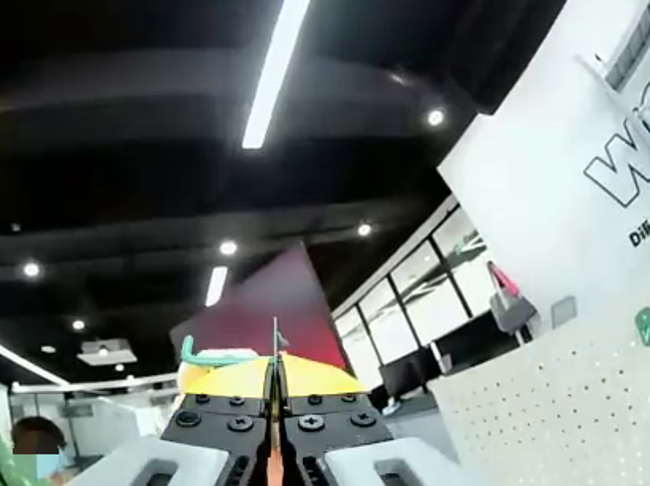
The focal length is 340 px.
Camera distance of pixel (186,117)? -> 1.94 m.
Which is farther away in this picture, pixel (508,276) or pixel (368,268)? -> Pixel (368,268).
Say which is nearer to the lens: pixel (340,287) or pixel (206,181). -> Pixel (206,181).
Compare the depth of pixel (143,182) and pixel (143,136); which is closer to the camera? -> Pixel (143,136).
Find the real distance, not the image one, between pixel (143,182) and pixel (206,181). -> 0.53 m.
